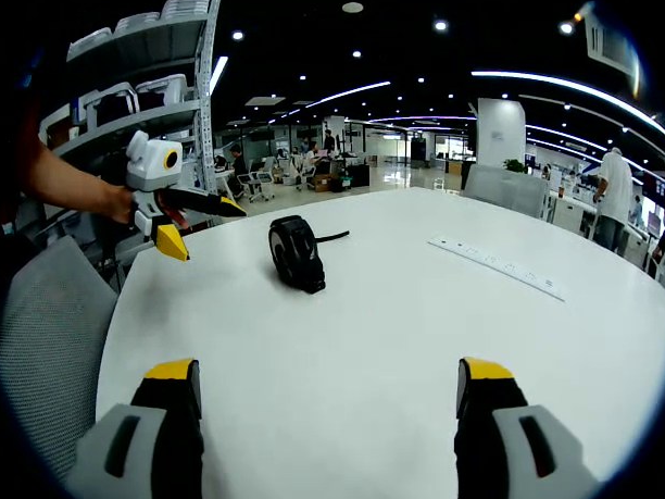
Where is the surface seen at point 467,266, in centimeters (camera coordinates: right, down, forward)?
(22.6, 2.8, 33.7)

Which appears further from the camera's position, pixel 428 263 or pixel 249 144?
pixel 249 144

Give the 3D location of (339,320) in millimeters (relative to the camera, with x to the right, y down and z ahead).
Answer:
(8, 78, 245)

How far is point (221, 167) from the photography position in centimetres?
423.8

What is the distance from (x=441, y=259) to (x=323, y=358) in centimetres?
27.3

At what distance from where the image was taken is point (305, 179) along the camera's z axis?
196.92 inches

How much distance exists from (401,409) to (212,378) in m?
0.17

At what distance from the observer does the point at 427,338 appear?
209mm

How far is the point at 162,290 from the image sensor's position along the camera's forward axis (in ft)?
0.97

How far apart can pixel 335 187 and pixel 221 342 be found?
464.0cm

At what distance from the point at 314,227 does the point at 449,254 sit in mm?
297

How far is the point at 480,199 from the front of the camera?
39.08 inches

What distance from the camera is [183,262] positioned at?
0.39 m

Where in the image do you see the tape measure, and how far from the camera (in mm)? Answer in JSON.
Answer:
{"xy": [296, 252], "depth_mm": 288}

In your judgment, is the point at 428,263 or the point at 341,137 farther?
the point at 341,137

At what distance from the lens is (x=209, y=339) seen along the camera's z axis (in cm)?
21.3

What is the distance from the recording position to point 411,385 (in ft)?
0.53

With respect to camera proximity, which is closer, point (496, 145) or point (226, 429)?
point (226, 429)
